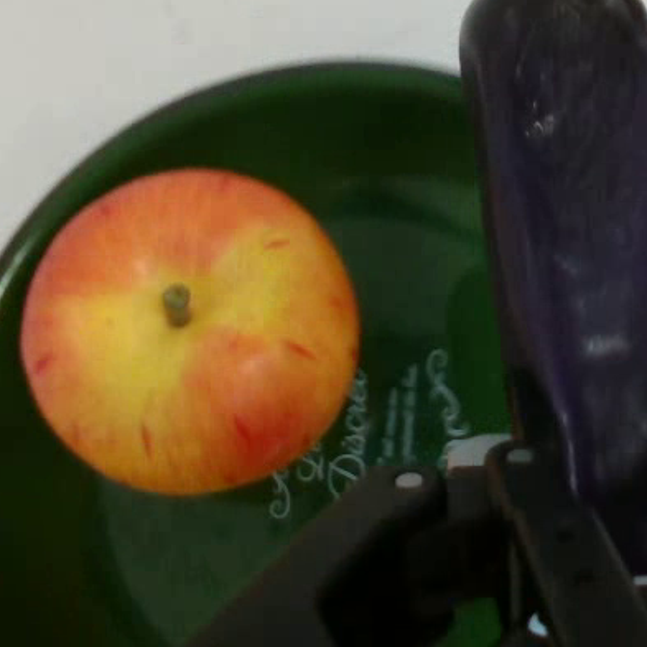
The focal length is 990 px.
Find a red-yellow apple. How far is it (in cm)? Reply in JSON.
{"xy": [190, 331], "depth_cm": 23.4}
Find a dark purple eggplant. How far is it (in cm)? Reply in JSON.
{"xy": [590, 242], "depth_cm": 17.4}
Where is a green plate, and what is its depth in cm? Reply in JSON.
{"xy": [417, 127], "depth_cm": 29.8}
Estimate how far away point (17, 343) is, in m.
0.280
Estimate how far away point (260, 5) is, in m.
0.331
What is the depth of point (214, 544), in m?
0.294
